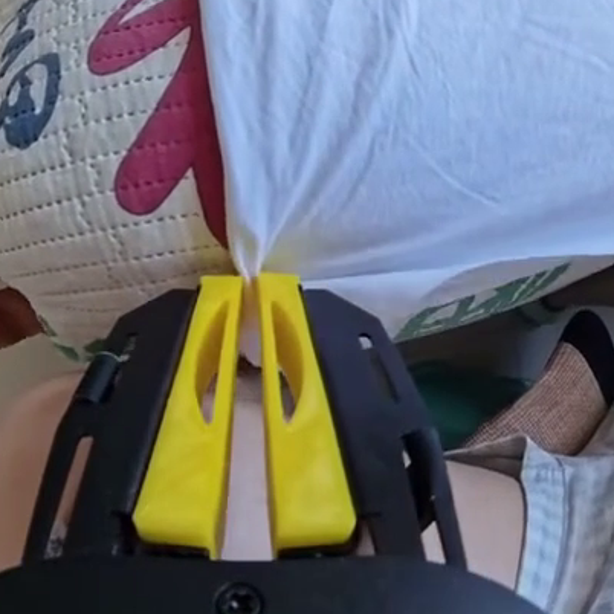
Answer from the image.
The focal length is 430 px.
Q: What's the depth of point 535,350 in this frame (centimetres)? Leave out the unit.
A: 65.6
Q: Could you figure out which of point 191,549 and point 475,144 is farther away?
A: point 475,144
Q: How far back from the lens is point 428,176 (centimetres)? Leave out the unit.
A: 16.2
Q: I'd like the distance from the camera to point 234,214. Use centimetres. Leave out the unit.
A: 13.6
